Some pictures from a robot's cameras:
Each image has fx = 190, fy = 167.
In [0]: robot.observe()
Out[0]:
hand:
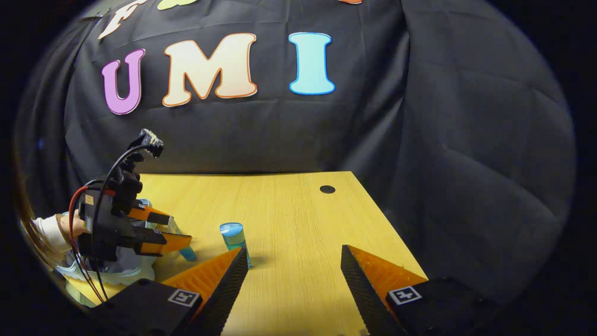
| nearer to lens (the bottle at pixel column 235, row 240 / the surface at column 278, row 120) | The bottle at pixel column 235, row 240. |
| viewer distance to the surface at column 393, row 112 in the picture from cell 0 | 0.78 metres. |
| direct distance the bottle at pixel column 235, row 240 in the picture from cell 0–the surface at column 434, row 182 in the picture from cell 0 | 0.80 metres. |
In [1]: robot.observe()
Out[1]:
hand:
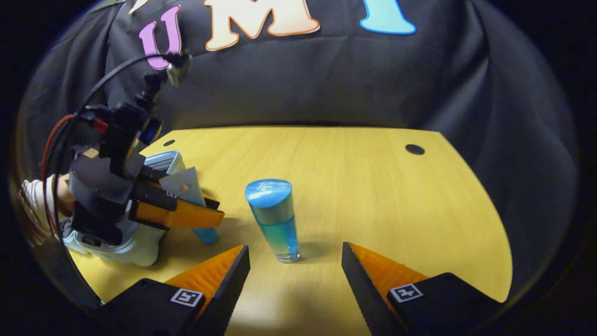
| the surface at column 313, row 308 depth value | 0.16 metres. |
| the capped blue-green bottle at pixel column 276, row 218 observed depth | 0.15 metres. |
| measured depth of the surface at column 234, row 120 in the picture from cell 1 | 0.68 metres. |
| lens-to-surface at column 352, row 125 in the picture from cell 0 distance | 0.77 metres. |
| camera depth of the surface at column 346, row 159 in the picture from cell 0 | 0.84 metres. |
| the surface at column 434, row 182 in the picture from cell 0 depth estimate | 0.67 metres. |
